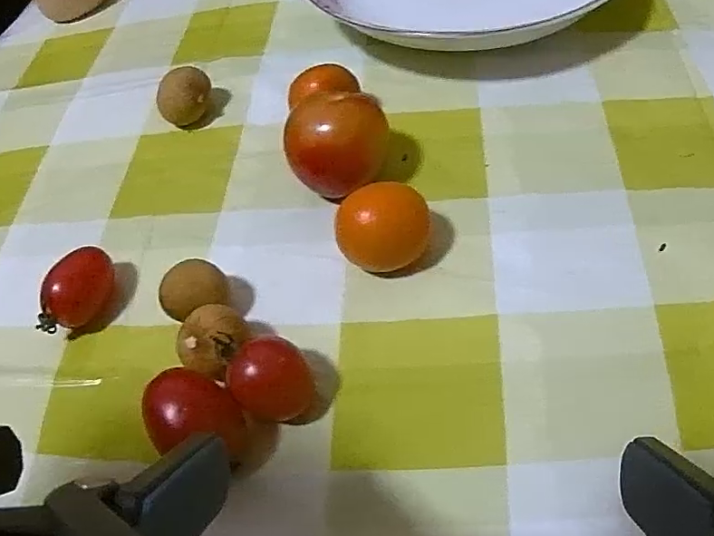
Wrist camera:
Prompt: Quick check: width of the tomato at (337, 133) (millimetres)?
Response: Somewhere near 40 millimetres.

